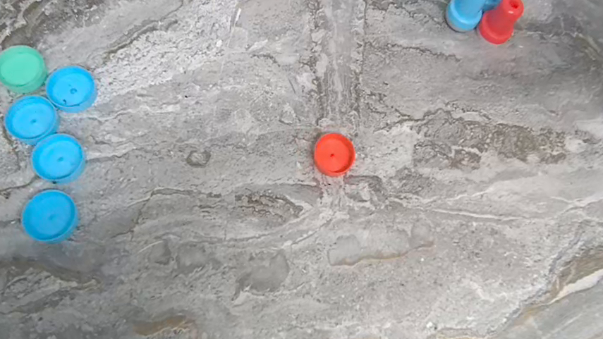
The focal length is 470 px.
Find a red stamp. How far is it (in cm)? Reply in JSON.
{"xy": [502, 20], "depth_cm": 34.6}
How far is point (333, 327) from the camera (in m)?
0.274
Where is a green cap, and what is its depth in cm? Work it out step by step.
Pixel: (20, 68)
Edges: (7, 49), (35, 91)
Apparent span = √((35 − 7)² + (91 − 49)²) = 50 px
Real span ≈ 2.9 cm
Distance from the camera = focal length × real span ÷ apparent span = 470 × 2.9 ÷ 50 = 27.3 cm
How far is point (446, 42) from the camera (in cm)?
35.8
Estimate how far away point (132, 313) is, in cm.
25.4
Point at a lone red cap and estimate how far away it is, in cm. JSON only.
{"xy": [335, 153], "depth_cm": 30.8}
